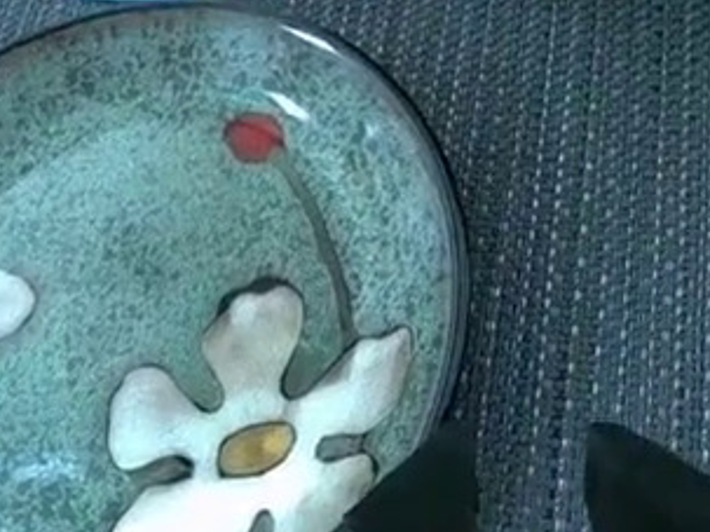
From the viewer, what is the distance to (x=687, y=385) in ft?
0.577

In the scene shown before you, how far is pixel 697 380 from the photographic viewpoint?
175 millimetres

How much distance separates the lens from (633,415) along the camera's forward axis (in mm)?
177

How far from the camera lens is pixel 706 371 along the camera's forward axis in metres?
0.175

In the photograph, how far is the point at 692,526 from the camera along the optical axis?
68 mm

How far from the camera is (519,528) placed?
0.174 metres
